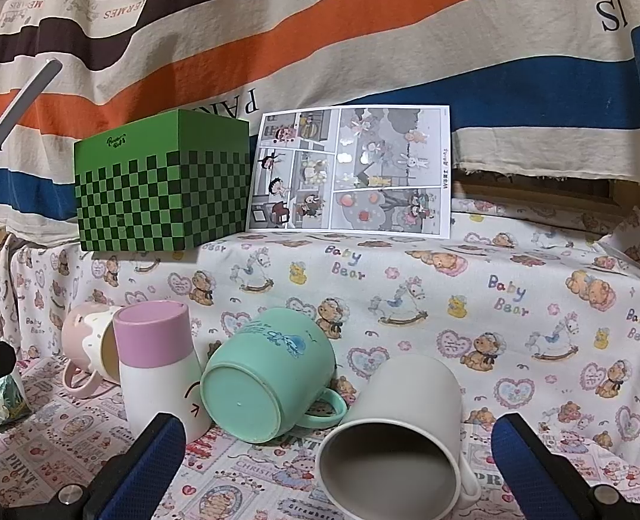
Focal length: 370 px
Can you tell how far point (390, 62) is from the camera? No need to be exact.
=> ~39 centimetres
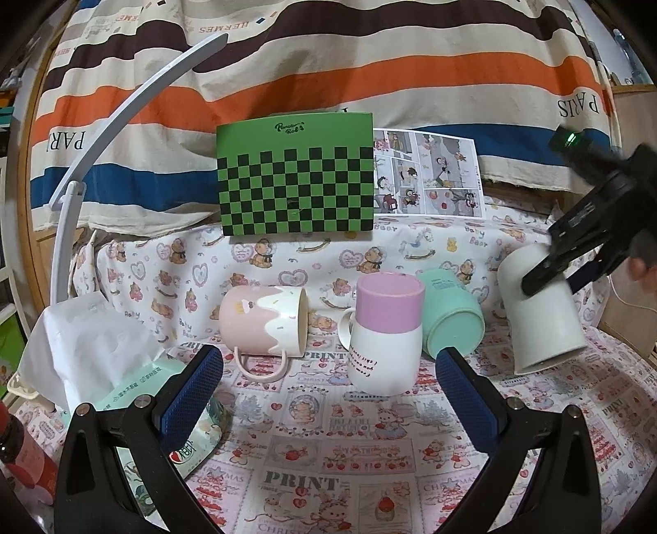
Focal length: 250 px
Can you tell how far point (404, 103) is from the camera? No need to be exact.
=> ~35 centimetres
